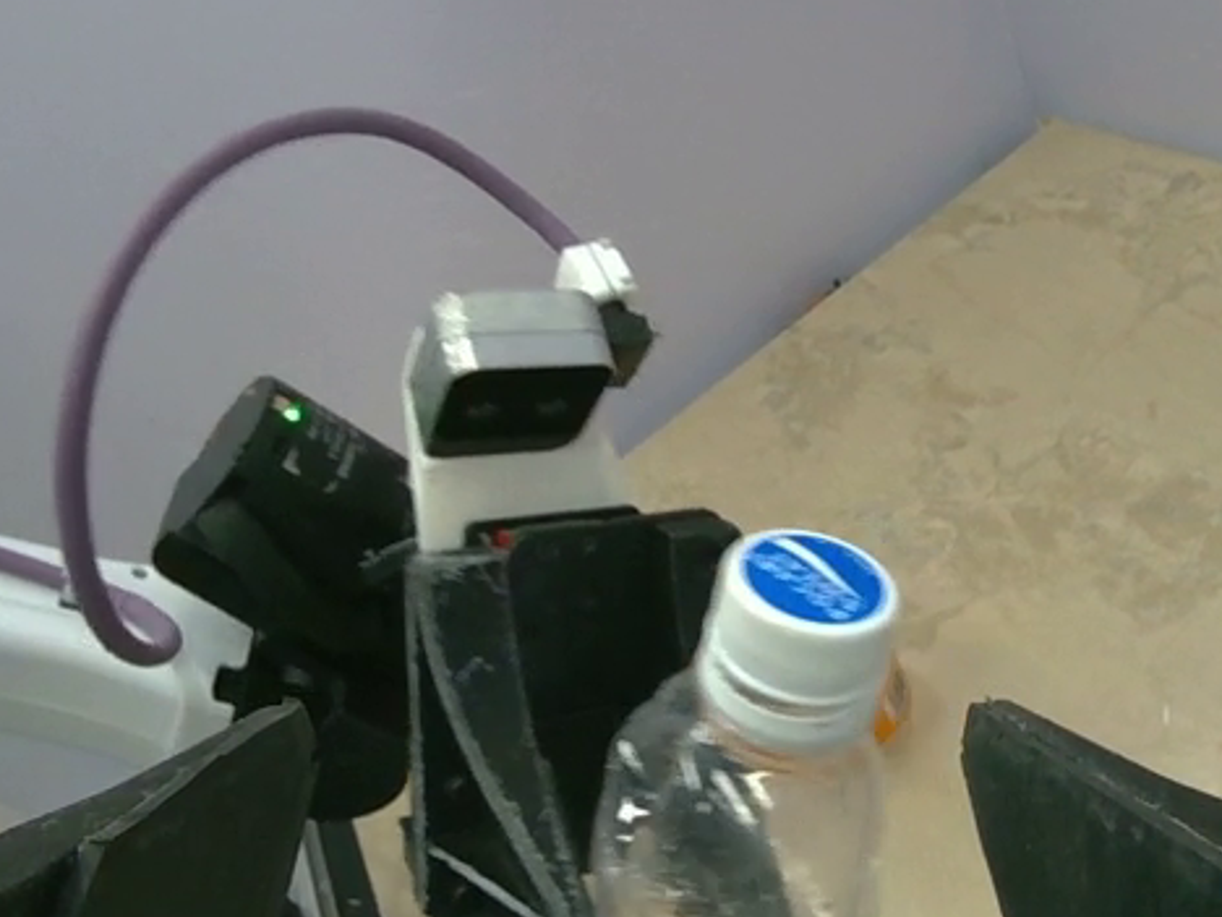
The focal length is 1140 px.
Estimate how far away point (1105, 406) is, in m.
0.644
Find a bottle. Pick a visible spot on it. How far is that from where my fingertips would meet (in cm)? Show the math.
Where the fingertips would meet: at (636, 733), depth: about 14.6 cm
Bottle: at (737, 819), depth: about 19.6 cm
Ahead = object depth - fingertip depth = 19.6 - 14.6 = 5.0 cm
Right of the fingertips: about 1.7 cm
Down from the fingertips: about 2.7 cm
Straight-line distance = sqrt(ahead^2 + right^2 + down^2) = sqrt(5.0^2 + 1.7^2 + 2.7^2) = 5.9 cm
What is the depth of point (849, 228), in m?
0.869
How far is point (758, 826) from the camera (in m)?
0.195
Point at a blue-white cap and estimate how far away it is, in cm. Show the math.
Location: (792, 659)
Edge pixels: (773, 746), (825, 535)
Span in the image = sqrt((825 - 773)^2 + (746 - 535)^2) = 217 px
Real span: about 3.6 cm
Distance = focal length * real span / span in the image = 1140 * 3.6 / 217 = 18.9 cm
